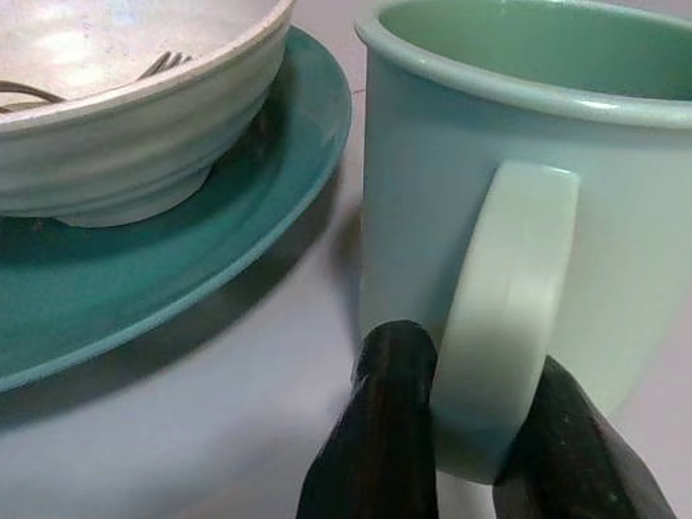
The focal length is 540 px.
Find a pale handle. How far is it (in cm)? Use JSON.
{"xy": [510, 284], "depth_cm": 6.9}
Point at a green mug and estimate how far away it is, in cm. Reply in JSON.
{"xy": [563, 149], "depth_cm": 8.0}
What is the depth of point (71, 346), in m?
0.11
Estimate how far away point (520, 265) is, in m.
0.07
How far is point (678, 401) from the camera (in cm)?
14.8
